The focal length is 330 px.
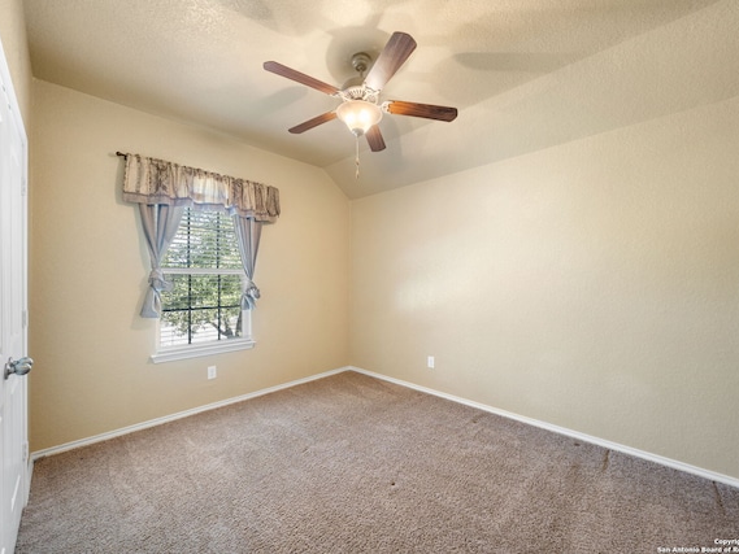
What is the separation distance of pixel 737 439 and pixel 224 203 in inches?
164

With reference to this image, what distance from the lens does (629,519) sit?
184 centimetres

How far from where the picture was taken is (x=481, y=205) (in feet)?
10.7

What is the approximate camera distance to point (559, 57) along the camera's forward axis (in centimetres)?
215

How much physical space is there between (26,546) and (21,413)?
0.63 m

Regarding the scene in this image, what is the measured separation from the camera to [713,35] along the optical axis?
191cm

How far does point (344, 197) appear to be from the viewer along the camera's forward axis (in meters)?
4.39

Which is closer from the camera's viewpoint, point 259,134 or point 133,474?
point 133,474

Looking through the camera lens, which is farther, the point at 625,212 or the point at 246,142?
the point at 246,142

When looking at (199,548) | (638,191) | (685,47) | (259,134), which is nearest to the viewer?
(199,548)

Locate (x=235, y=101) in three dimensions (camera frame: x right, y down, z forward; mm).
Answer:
(-1083, -1409, 2573)

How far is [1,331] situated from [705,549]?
327 cm

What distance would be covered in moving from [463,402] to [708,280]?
82.6 inches

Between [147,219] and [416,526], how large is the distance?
288cm

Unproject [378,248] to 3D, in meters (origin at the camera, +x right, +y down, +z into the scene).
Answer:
(0.10, -0.36, 4.14)

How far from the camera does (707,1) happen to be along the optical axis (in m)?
1.76

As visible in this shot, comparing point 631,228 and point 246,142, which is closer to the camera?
point 631,228

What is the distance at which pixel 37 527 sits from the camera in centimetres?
159

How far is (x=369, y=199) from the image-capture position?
4232 millimetres

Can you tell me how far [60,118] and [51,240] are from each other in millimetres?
903

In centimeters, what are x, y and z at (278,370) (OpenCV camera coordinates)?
(-104, 106, 365)

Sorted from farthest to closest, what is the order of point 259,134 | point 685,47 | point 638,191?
1. point 259,134
2. point 638,191
3. point 685,47

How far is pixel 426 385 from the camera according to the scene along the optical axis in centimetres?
368
